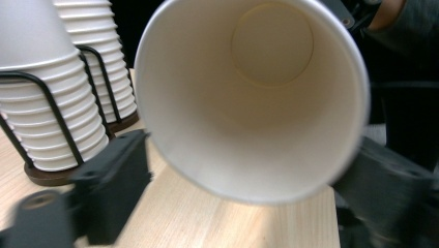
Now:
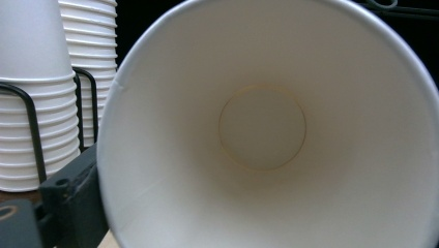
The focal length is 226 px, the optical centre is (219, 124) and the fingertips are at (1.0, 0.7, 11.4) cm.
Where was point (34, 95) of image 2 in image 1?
[47, 79]
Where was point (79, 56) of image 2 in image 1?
[78, 32]
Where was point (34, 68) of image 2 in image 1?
[39, 52]
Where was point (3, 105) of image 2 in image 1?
[21, 94]
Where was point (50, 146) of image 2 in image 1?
[75, 125]
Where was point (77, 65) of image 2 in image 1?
[79, 42]
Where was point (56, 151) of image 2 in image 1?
[82, 129]
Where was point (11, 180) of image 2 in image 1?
[51, 161]
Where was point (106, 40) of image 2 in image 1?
[100, 10]
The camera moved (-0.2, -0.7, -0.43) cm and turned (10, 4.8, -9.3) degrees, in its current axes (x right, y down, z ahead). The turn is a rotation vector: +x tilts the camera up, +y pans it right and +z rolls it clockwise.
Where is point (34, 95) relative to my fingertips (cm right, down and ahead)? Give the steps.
In image 1: (47, 79)
Lens distortion: small
With the camera's turn undone = (47, 79) rotated by (-10, -4.8, 9.3) degrees = (28, 88)
Shift in y = 88 - 95 = -7 px, too small to triangulate
Estimated depth ≈ 20.4 cm
Right of the camera ≈ -16.9 cm
Down from the camera ≈ -2.6 cm
Offset = (right, down, depth) - fingertips = (-16.9, -2.6, 20.4) - (1.0, 0.7, 11.4) = (-17.9, -3.3, 9.0) cm
Between the fingers? no
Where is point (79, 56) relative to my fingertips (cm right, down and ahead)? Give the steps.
In image 1: (78, 32)
Lens distortion: small
With the camera's turn undone = (78, 32) rotated by (-10, -4.8, 9.3) degrees = (74, 49)
Shift in y = 49 - 56 = -7 px, too small to triangulate
Estimated depth ≈ 26.9 cm
Right of the camera ≈ -17.0 cm
Down from the camera ≈ -8.2 cm
Offset = (right, down, depth) - fingertips = (-17.0, -8.2, 26.9) - (1.0, 0.7, 11.4) = (-18.0, -8.9, 15.5) cm
Between the fingers? no
